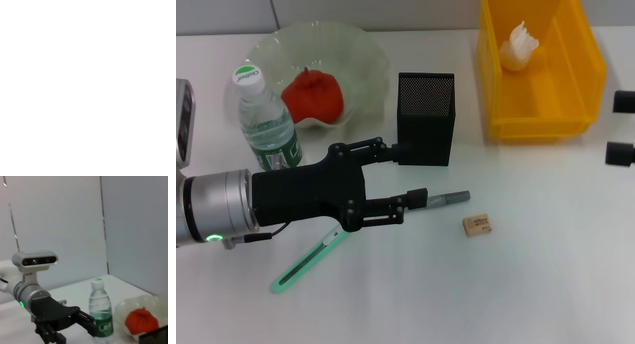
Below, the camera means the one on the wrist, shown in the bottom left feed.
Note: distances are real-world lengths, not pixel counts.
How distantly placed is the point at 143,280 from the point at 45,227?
46.6 centimetres

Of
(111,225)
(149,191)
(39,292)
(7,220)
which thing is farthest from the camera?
(111,225)

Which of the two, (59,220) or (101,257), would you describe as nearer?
(59,220)

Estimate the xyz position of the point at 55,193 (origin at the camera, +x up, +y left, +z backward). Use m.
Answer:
(0.281, 0.119, -0.905)

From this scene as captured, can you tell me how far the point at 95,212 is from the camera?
3.238ft

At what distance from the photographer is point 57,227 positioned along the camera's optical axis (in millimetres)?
937

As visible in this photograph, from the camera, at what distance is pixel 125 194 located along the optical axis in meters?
0.832

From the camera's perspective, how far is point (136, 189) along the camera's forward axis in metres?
0.769

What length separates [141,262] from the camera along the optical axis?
2.719ft

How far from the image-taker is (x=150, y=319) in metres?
0.558

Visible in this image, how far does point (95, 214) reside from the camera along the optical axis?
0.989m

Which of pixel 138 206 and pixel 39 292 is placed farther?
pixel 138 206

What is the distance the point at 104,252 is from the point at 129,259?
0.601 feet

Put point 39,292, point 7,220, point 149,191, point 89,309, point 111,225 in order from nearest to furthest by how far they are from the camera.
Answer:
point 39,292 < point 89,309 < point 149,191 < point 7,220 < point 111,225

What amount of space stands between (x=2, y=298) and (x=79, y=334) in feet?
1.443

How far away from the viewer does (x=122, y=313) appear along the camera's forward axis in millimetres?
642

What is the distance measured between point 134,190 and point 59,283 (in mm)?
522

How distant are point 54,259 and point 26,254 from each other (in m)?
0.061

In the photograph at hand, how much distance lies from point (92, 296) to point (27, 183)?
56.2 cm

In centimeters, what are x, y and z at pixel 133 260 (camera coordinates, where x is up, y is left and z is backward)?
(-0.1, -20.3, -87.5)

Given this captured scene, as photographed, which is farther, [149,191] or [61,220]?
[61,220]

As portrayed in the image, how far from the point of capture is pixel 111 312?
0.551 m

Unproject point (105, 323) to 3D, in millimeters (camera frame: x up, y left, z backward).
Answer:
(-163, -56, -541)
